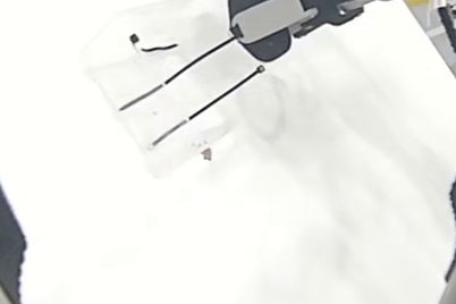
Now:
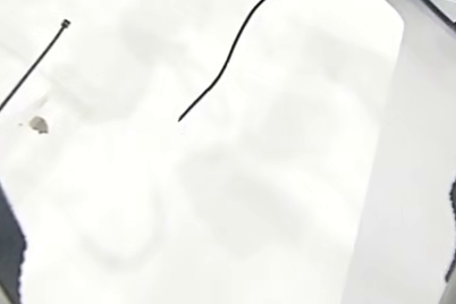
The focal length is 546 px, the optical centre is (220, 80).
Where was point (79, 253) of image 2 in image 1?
[222, 286]
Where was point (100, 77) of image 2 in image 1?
[266, 132]
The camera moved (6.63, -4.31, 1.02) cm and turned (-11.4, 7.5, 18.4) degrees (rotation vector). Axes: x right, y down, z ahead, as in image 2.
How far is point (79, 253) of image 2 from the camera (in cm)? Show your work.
Same point in image 1: (222, 286)
Lens distortion: small
Corrected for the turn = (222, 286) rotated by (11.4, -7.5, -18.4) degrees = (198, 172)
Shift in x = 198 − 79 = 119 px
Pixels from centre = 198 − 220 = -22 px
Depth = (focal length × move right − pixels from centre × move ahead) ÷ shift = (546 × 6.63 − (-22) × 1.02) ÷ 119 = (3619.98 − (-22.44)) ÷ 119 = 3642.42 ÷ 119 = 30.6 cm
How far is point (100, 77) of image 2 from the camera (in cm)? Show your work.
Same point in image 1: (266, 132)
Lens distortion: small
Corrected for the turn = (266, 132) rotated by (11.4, -7.5, -18.4) degrees = (192, 19)
Shift in x = 192 − 100 = 92 px
Pixels from centre = 192 − 220 = -28 px
Depth = (focal length × move right − pixels from centre × move ahead) ÷ shift = (546 × 6.63 − (-28) × 1.02) ÷ 92 = (3619.98 − (-28.56)) ÷ 92 = 3648.54 ÷ 92 = 39.7 cm
